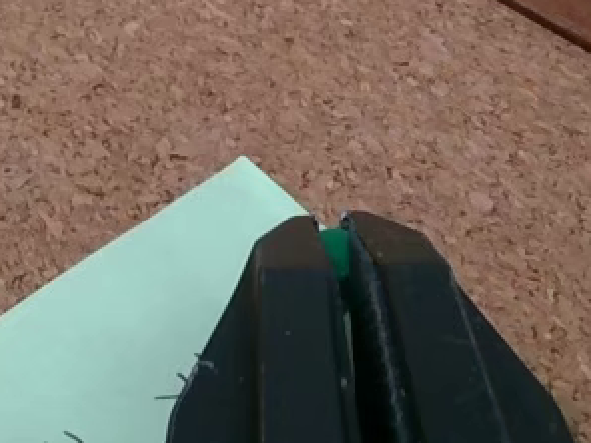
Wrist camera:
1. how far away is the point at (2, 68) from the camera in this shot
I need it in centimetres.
About 12.3 cm
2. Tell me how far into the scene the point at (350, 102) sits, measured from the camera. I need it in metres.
About 0.127 m
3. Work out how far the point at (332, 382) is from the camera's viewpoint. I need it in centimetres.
About 6.6 cm
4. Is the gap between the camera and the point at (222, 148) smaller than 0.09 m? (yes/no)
No
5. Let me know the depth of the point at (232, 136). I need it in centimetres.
About 12.0 cm
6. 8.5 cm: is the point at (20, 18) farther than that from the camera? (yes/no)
Yes
